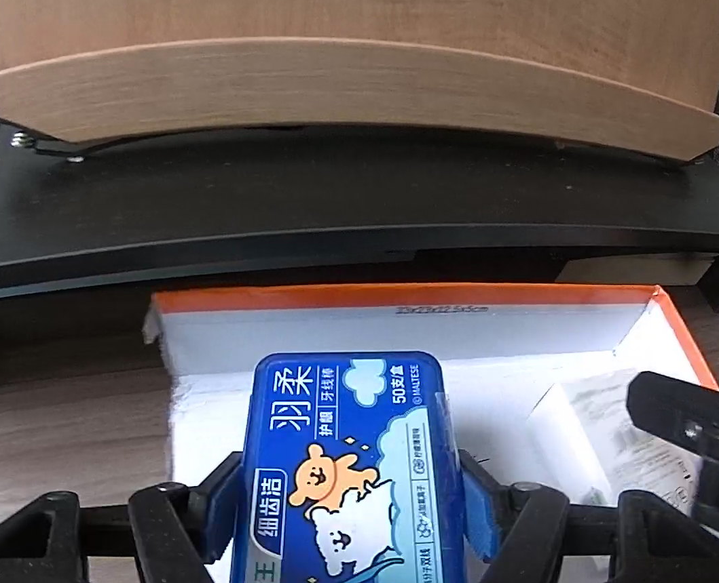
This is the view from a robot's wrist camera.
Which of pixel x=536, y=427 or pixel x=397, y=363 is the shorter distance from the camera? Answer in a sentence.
The nearer one is pixel x=397, y=363.
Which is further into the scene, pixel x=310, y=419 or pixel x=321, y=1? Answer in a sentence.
That's pixel x=321, y=1.
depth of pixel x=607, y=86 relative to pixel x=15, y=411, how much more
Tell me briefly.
About 1.5 inches further away.
